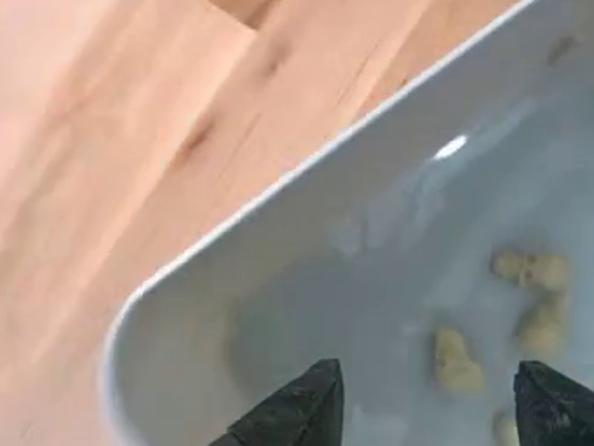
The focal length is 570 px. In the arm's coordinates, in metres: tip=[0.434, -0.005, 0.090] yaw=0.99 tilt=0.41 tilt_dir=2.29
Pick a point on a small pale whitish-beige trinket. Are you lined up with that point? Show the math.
Small pale whitish-beige trinket: pixel (459, 373)
Where the gripper would land: (383, 357)
Gap right in the picture: about 0.027 m
Gap up in the picture: about -0.006 m
Picture right, in the arm's axes = (cos(yaw), sin(yaw)) = (cos(0.99), sin(0.99)) = (0.549, 0.836)
Picture up, in the arm's axes = (-sin(yaw), cos(yaw)) = (-0.836, 0.549)
Move = gap right * picture right + gap up * picture up = 0.027 * (0.549, 0.836) + (-0.006) * (-0.836, 0.549) = (0.020, 0.019) m
Goal = tip + move = (0.434, -0.005) + (0.020, 0.019) = (0.454, 0.014) m
Distance to move = sqrt(0.020^2 + 0.019^2) = 0.028 m
Lined up (within 0.02 m)? 0.028 >= 0.02, so no
